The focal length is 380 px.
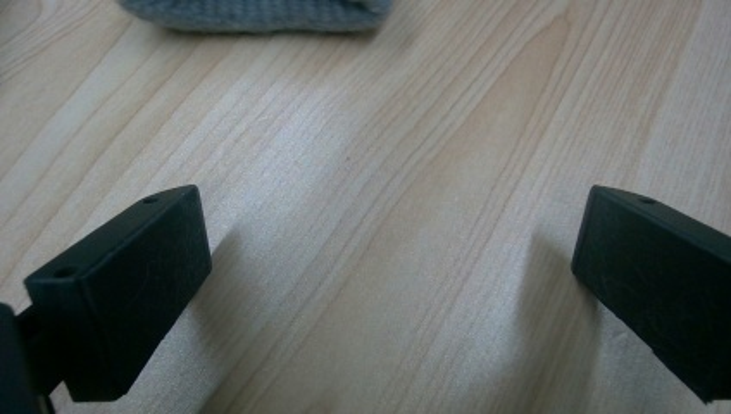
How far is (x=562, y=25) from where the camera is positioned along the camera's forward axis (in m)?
0.13

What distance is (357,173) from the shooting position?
106 mm

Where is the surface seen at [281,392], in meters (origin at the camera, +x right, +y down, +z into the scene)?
(-0.019, 0.042, 0.085)

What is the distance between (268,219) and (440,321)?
0.05m

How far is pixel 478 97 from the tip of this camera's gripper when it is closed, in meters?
0.04

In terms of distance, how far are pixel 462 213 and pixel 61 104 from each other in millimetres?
126

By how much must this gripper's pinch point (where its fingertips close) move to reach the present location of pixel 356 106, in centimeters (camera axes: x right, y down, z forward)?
(-1.3, -3.3, 0.4)

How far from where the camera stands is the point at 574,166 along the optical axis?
108 millimetres

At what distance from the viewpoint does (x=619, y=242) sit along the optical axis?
7.3 centimetres

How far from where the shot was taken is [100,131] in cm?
11.1

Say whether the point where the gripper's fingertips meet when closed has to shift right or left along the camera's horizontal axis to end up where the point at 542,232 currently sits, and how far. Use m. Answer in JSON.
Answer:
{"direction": "right", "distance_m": 0.038}

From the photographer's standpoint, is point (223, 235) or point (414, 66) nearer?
point (223, 235)

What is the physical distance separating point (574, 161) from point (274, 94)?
0.303 ft

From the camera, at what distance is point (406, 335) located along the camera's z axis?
9.0 cm

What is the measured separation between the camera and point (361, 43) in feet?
0.41

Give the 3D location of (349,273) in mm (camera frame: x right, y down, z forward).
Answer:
(-4, 17, 96)

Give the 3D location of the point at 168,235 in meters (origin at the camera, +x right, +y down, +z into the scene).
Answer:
(-0.035, 0.005, 0.067)

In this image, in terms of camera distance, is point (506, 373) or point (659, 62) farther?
point (659, 62)

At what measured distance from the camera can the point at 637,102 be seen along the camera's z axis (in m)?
0.12

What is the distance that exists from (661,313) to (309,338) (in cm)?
7.1

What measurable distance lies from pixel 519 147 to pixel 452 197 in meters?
0.03

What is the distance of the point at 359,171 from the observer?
4.20 inches

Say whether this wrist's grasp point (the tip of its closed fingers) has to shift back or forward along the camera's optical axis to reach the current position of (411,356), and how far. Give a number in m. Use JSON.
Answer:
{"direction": "back", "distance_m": 0.023}

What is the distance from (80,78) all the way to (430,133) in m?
0.11

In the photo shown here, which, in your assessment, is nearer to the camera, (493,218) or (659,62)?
(493,218)
